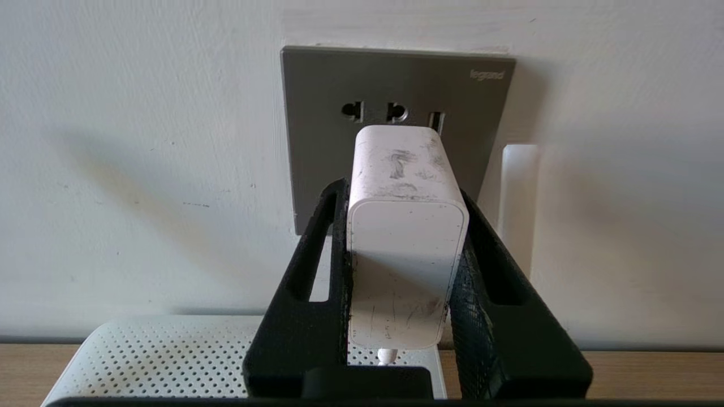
Query: Write the position of the dark grey wall socket relative to the camera as x, y, z, in millimeters, using the axes x right, y down, z forward.
Result: (-4, -48, 146)
Query: From the gripper camera's point of view, where exactly is the white adapter? Please answer with x, y, z in millimeters using the axes x right, y down, z forward.
Result: (11, 0, 92)
